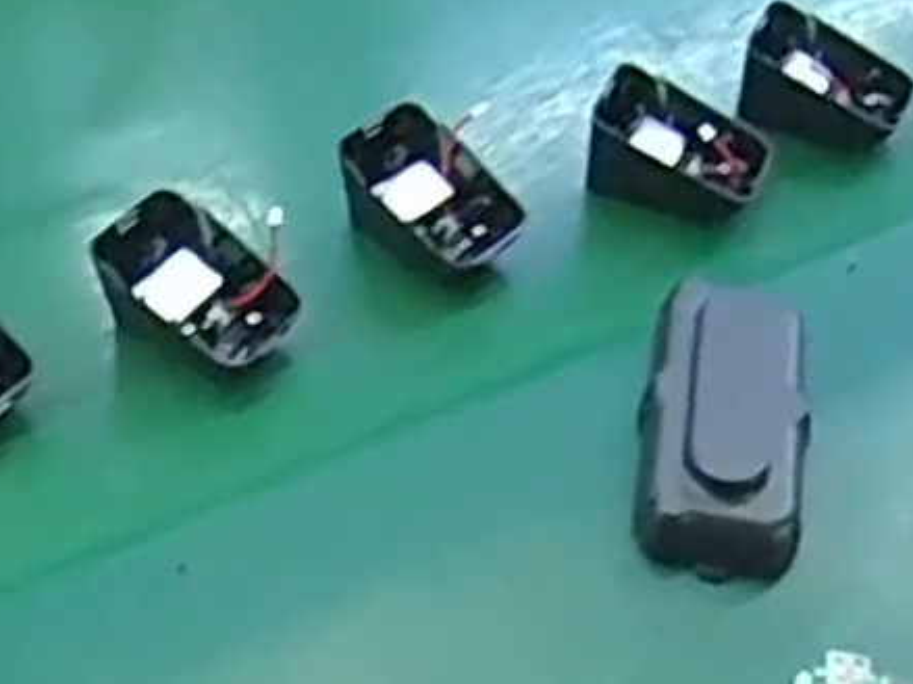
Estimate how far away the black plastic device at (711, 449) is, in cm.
50.0
